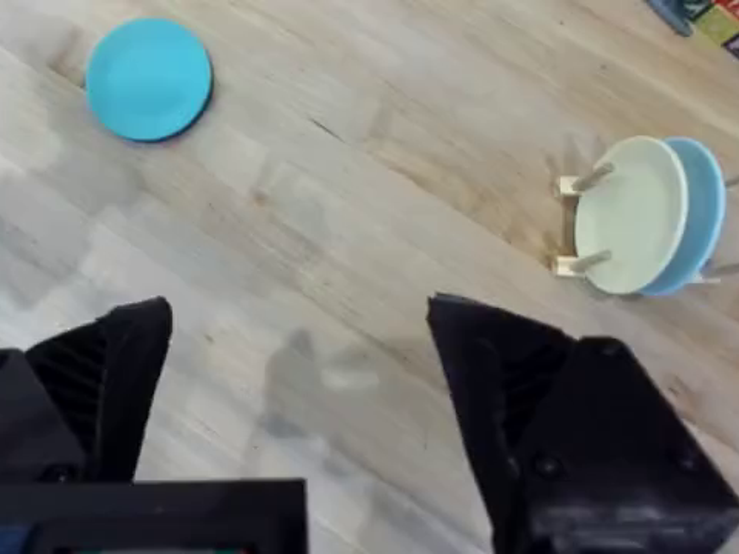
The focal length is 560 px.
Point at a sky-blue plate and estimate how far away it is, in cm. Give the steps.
Position in the image: (147, 79)
Endpoints: (86, 80), (211, 80)
Span in the image = 211 - 86 = 125 px
Actual span ≈ 11.5 cm
Depth = focal length · actual span / span in the image = 560 · 11.5 / 125 = 51.5 cm
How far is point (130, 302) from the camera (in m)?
0.504
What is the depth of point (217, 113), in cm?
50.8
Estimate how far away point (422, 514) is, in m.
0.462
